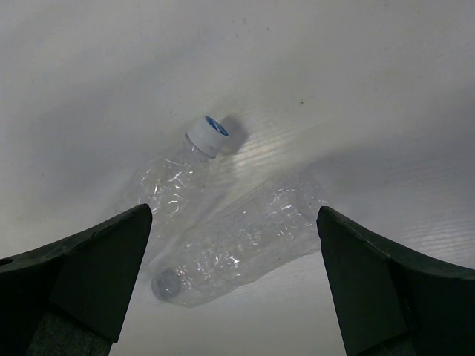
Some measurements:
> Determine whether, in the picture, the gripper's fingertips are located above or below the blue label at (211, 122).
below
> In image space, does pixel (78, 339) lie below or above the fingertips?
below
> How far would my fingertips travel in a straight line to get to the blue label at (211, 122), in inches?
4.4
